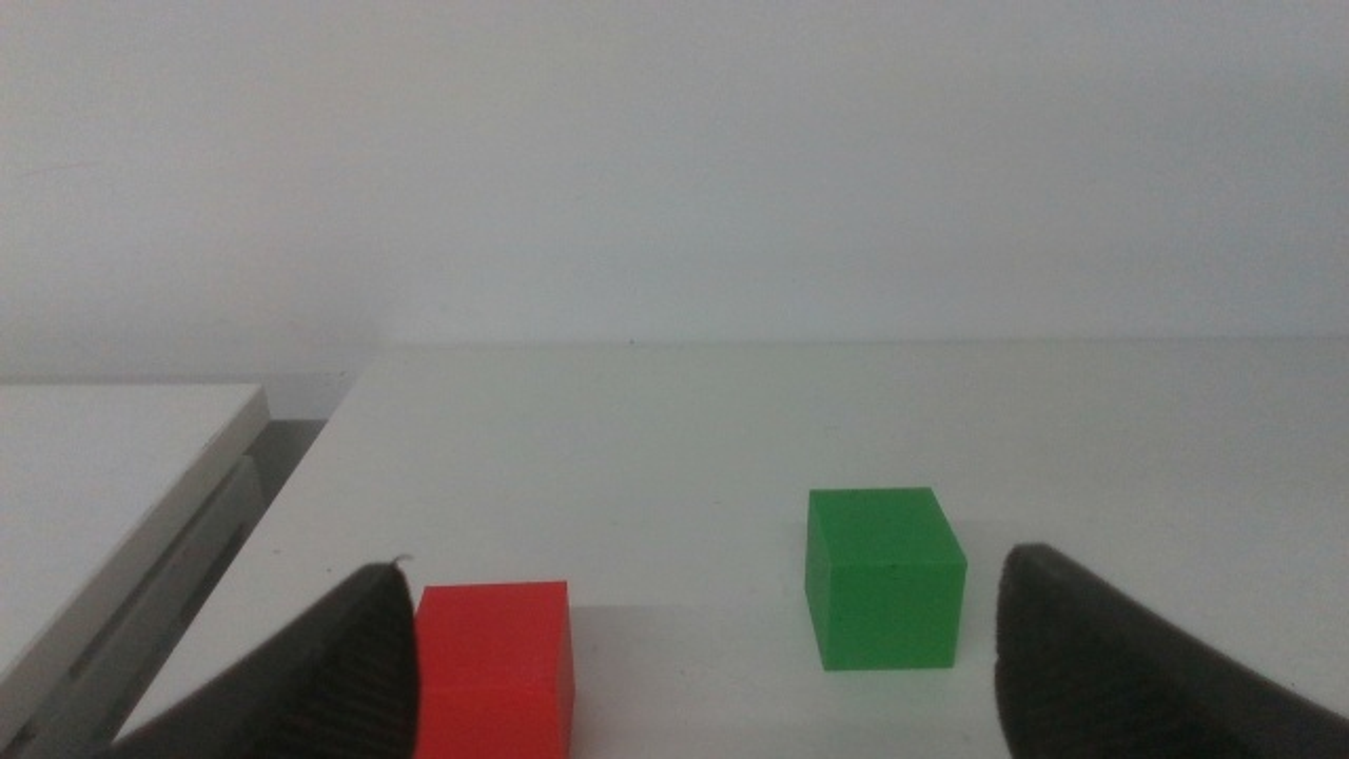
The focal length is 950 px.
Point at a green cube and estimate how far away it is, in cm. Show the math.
Pixel: (882, 549)
Edges: (886, 490), (886, 667)
Size in the image = 667 - 490 = 177 px
True size ≈ 7.0 cm
Distance from the camera = focal length · true size / size in the image = 950 · 7.0 / 177 = 37.6 cm
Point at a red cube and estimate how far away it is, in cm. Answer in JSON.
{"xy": [494, 629], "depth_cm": 32.4}
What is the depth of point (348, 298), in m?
0.640
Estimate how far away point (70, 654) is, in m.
0.406
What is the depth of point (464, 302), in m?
0.642
